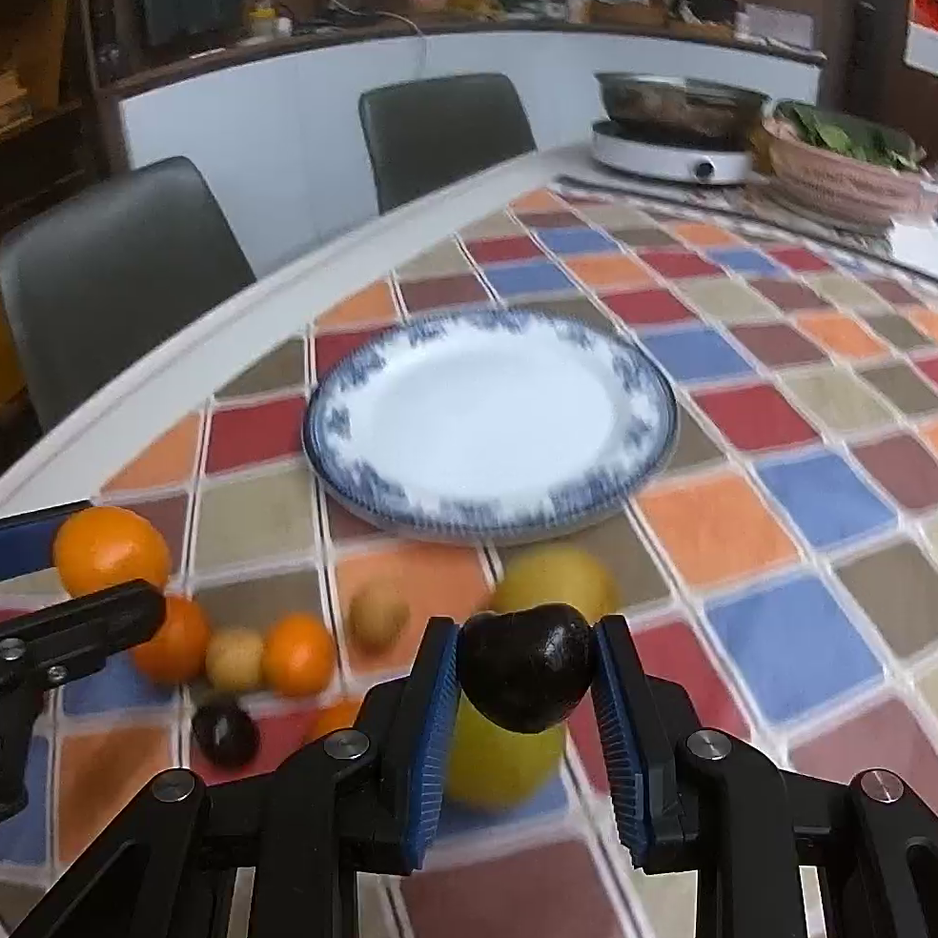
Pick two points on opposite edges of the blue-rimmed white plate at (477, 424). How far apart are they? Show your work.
Physical size: about 21.5 cm
Edges: (303, 429), (676, 420)
Size in the image = sqrt((676 - 303)^2 + (429 - 420)^2) = 373 px
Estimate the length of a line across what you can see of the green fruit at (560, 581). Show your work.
Physical size: about 4.2 cm
Edges: (504, 574), (616, 588)
Size in the image = sqrt((616 - 504)^2 + (588 - 574)^2) = 113 px
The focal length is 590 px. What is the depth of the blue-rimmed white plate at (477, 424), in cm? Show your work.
Distance = focal length * physical size / size in the image = 590 * 21.5 / 373 = 34.0 cm
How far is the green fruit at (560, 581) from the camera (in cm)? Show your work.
Distance = focal length * physical size / size in the image = 590 * 4.2 / 113 = 21.9 cm
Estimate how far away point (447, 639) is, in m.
0.11
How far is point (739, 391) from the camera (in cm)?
37.4
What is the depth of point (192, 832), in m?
0.06
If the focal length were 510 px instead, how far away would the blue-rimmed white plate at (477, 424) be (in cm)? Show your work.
Distance = focal length * physical size / size in the image = 510 * 21.5 / 373 = 29.4 cm
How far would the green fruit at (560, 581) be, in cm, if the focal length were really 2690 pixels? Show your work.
Distance = focal length * physical size / size in the image = 2690 * 4.2 / 113 = 100.0 cm
